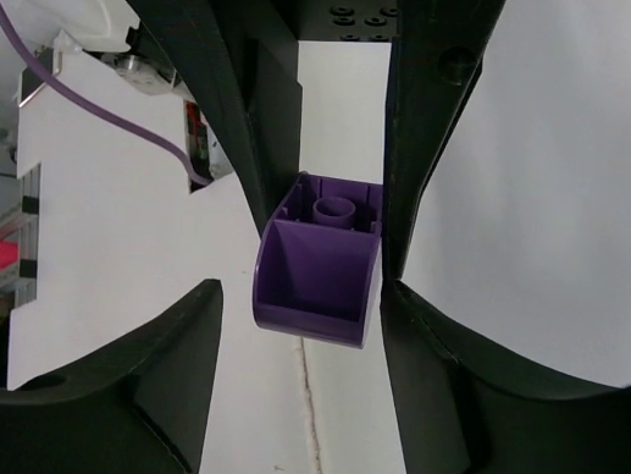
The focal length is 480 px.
The picture puts pixel <608, 20> at a depth of 311 mm.
The Euclidean distance from pixel <608, 20> to pixel <470, 123> measures 107 mm.
As far as I can tell, pixel <470, 123> is 359 mm from the camera.
Relative to the camera, pixel <483, 45> sits at a depth of 95 mm.
The range from the camera to pixel <576, 187> is 311 mm.
Pixel <60, 161> is at a depth of 762 mm.
In the comparison between pixel <43, 277> and pixel <0, 301>, the closer to the camera is pixel <43, 277>.
